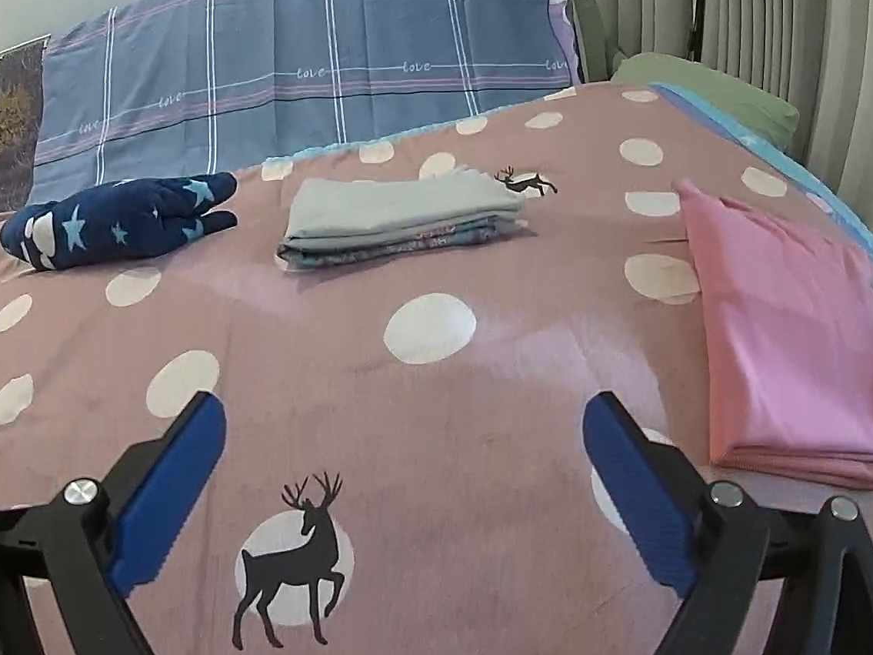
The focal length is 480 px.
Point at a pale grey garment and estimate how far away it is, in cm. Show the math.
Location: (331, 215)
Edges: (289, 216), (523, 203)
Size in pixels = √((523 − 289)² + (216 − 203)²) = 234 px
True size ≈ 23.6 cm
Depth = focal length × true size / size in pixels = 480 × 23.6 / 234 = 48.4 cm
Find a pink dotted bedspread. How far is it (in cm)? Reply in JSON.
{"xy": [498, 614], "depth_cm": 19.0}
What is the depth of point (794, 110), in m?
0.626
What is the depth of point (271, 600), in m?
0.207
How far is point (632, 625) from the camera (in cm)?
16.8
